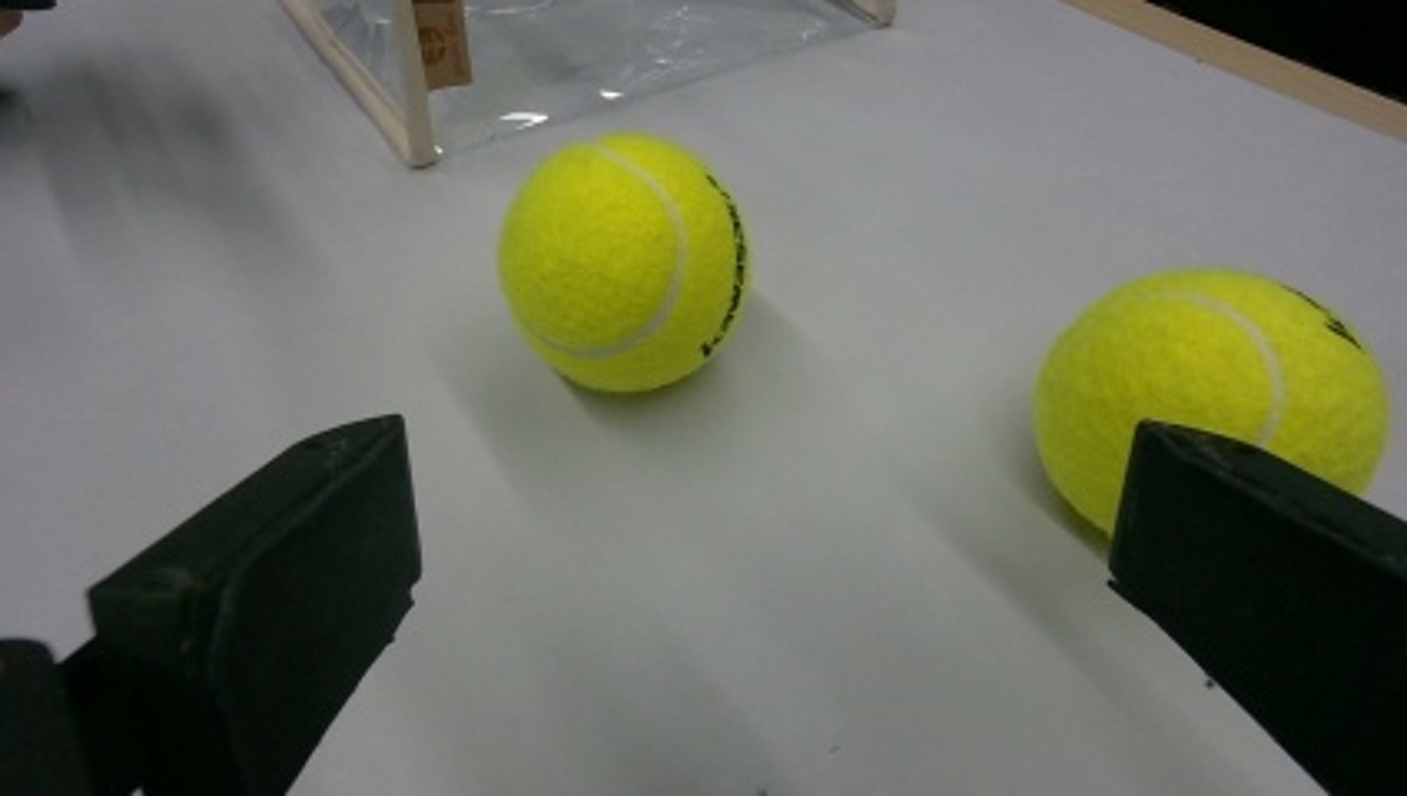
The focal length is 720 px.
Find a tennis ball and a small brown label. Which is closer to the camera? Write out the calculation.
Tennis ball: pixel (622, 243), depth ≈ 16.0 cm
Small brown label: pixel (446, 34), depth ≈ 24.9 cm
Comparison: 16.0 < 24.9
Answer: tennis ball
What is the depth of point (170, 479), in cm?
18.7
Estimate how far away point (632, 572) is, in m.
0.17
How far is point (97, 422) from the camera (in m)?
0.20
